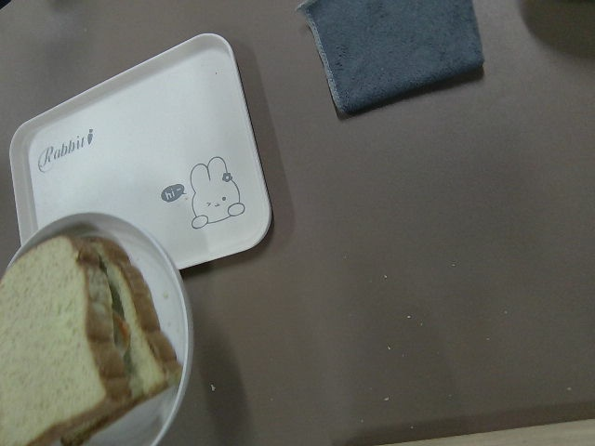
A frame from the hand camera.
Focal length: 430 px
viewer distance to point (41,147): 50.8 cm
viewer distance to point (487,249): 33.2 cm
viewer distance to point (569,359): 30.7 cm
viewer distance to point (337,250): 37.3 cm
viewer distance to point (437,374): 33.7 cm
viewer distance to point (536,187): 32.3 cm
